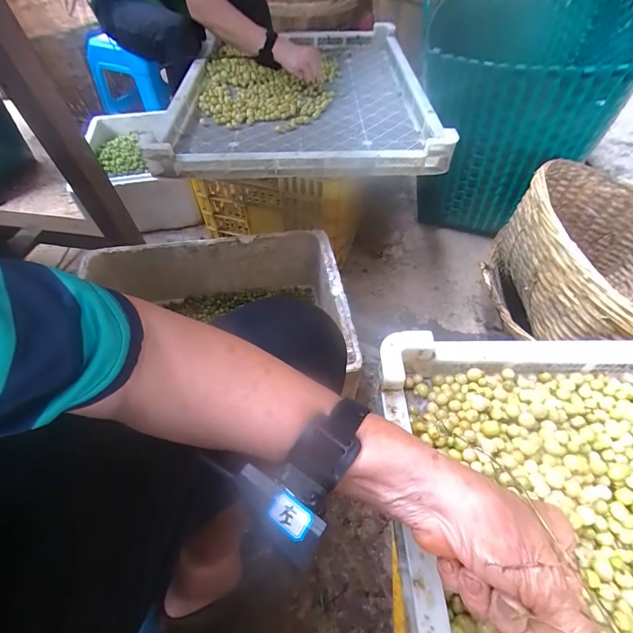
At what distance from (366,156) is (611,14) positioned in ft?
3.271

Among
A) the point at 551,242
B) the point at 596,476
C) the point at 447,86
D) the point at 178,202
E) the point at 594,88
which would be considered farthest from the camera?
the point at 178,202

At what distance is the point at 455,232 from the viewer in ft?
3.553

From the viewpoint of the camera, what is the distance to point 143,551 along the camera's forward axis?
10.58 inches

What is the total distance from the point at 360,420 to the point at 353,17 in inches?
69.04

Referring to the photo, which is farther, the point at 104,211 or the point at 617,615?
the point at 104,211

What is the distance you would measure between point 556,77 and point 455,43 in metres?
0.724

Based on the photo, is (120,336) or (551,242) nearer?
(120,336)

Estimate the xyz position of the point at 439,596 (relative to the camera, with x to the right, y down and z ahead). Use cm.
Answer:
(9.1, 20.7, 26.0)

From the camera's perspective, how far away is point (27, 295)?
19.8 cm

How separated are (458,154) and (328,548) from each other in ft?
2.981

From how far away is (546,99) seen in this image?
27.28 inches

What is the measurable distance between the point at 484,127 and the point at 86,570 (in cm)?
98.5

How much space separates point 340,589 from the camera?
0.548m

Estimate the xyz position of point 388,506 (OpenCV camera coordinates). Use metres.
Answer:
(0.045, 0.119, 0.221)

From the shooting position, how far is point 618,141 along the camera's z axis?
1296mm

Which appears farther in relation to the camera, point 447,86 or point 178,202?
point 178,202

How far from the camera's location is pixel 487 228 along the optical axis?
103.6cm

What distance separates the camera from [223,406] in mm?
230

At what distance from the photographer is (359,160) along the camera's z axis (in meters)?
0.678

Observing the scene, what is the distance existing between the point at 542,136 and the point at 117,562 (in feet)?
3.244

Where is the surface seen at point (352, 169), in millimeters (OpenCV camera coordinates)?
(71, -292, 698)

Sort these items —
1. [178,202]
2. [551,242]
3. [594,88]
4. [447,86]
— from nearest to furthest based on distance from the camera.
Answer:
[551,242], [594,88], [447,86], [178,202]
